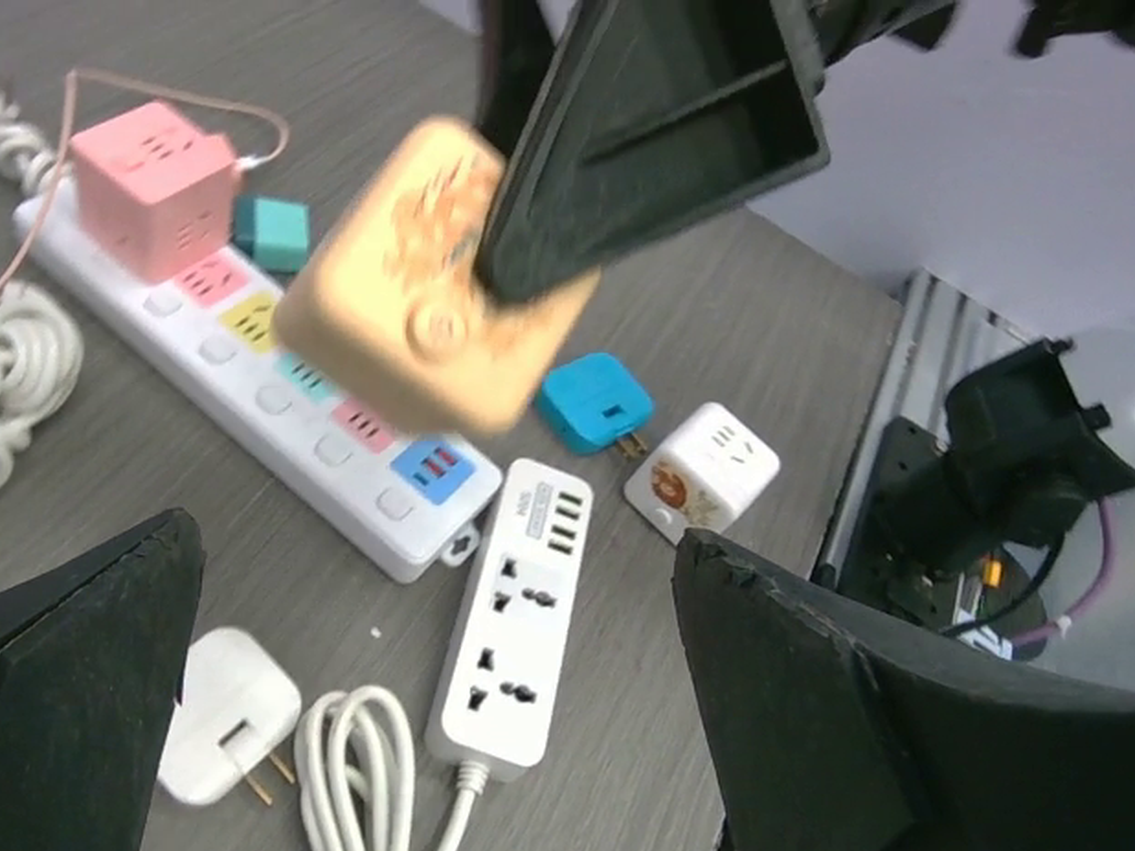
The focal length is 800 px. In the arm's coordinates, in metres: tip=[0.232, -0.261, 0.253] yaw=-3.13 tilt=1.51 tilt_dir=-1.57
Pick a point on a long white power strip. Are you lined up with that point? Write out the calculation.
Long white power strip: pixel (494, 706)
Where the gripper would land if lowered straight down: (316, 800)
Offset right in the image ≈ 0.074 m
Offset up in the image ≈ 0.042 m
Image right, in the arm's axes = (cos(yaw), sin(yaw)) = (cos(-3.13), sin(-3.13)) = (-1.000, -0.012)
Image up, in the arm's axes = (-sin(yaw), cos(yaw)) = (0.012, -1.000)
Move = offset right · image right + offset up · image up = 0.074 · (-1.000, -0.012) + 0.042 · (0.012, -1.000) = (-0.073, -0.043) m
Goal = tip + move = (0.232, -0.261) + (-0.073, -0.043) = (0.159, -0.304) m
Length of the move = √((-0.073)² + (-0.043)²) = 0.085 m
Lined up (within 0.02 m)? 0.085 ≥ 0.02, so no
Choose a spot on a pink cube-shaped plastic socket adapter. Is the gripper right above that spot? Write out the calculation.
Pink cube-shaped plastic socket adapter: pixel (158, 175)
Where the gripper would land if lowered straight down: (316, 800)
Offset right in the image ≈ -0.114 m
Offset up in the image ≈ 0.267 m
Image right, in the arm's axes = (cos(yaw), sin(yaw)) = (cos(-3.13), sin(-3.13)) = (-1.000, -0.012)
Image up, in the arm's axes = (-sin(yaw), cos(yaw)) = (0.012, -1.000)
Move = offset right · image right + offset up · image up = -0.114 · (-1.000, -0.012) + 0.267 · (0.012, -1.000) = (0.117, -0.266) m
Goal = tip + move = (0.232, -0.261) + (0.117, -0.266) = (0.349, -0.527) m
Length of the move = √(0.117² + (-0.266)²) = 0.291 m
Lined up (within 0.02 m)? 0.291 ≥ 0.02, so no
